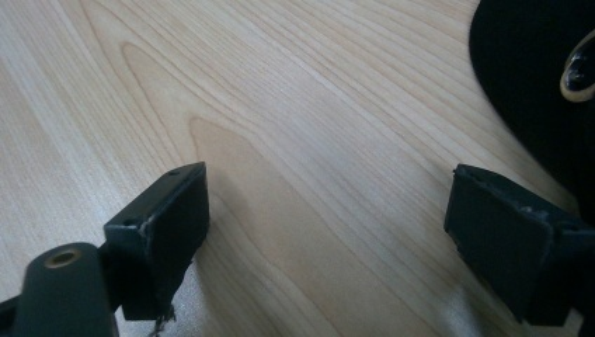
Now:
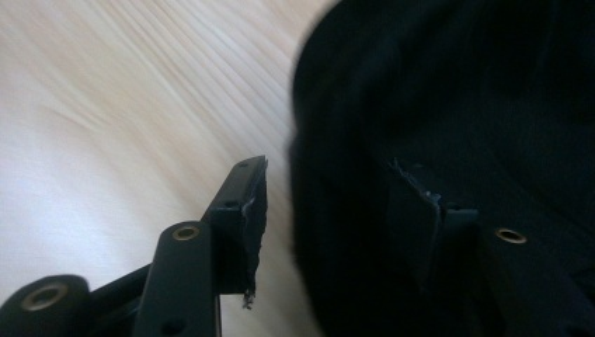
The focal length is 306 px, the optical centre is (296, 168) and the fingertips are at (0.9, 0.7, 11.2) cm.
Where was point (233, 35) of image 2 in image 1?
[382, 22]
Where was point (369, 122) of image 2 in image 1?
out of view
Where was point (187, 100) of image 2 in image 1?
[354, 97]
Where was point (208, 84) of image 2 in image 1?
[374, 78]
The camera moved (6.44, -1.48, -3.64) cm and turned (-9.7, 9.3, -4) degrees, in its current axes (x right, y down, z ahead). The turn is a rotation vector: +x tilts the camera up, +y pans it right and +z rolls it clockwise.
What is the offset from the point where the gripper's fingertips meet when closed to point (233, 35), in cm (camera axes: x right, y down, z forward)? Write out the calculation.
In image 1: (382, 22)
Lens distortion: small
With the camera's turn undone = (382, 22) rotated by (9.7, -9.3, 4) degrees = (348, -36)
Disparity in x = 348 - 233 = 115 px
Pixels from centre = 348 - 296 = 52 px
Depth = (focal length × move right - pixels from centre × move ahead) / disparity = (306 × 6.44 - 52 × (-3.64)) / 115 = (1970.64 - (-189.28)) / 115 = 2159.92 / 115 = 18.8 cm
Right of the camera = (x - centre x) × depth / focal length = (233 - 296) × 18.8 / 306 = -3.9 cm
Down from the camera = (y - centre y) × depth / focal length = (35 - 168) × 18.8 / 306 = -8.2 cm
Offset = (right, down, depth) - fingertips = (-3.9, -8.2, 18.8) - (0.9, 0.7, 11.2) = (-4.8, -8.9, 7.6) cm
Between the fingers? no
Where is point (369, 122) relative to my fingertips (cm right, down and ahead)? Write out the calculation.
In image 1: out of view, so can't triangulate
Depth ≈ 16.9 cm
Right of the camera = (x - centre x) × depth / focal length = (369 - 296) × 16.9 / 306 = 4.0 cm
Down from the camera = (y - centre y) × depth / focal length = (122 - 168) × 16.9 / 306 = -2.5 cm
Offset = (right, down, depth) - fingertips = (4.0, -2.5, 16.9) - (0.9, 0.7, 11.2) = (3.1, -3.2, 5.7) cm
Between the fingers? no
